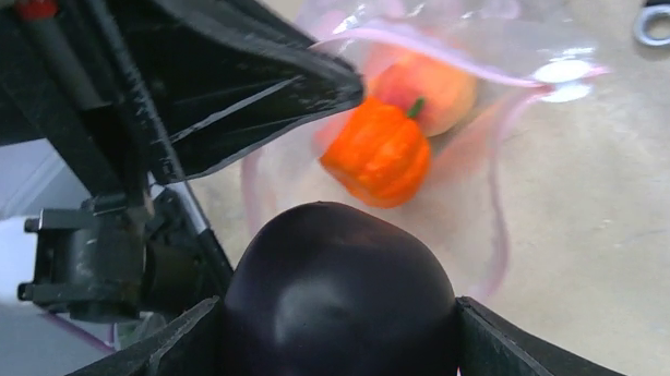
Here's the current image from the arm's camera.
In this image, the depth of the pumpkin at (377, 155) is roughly 31.7cm.
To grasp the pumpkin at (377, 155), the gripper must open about 6.6cm.
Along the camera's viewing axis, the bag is 39.2cm out.
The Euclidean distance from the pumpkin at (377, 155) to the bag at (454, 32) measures 15.1cm.
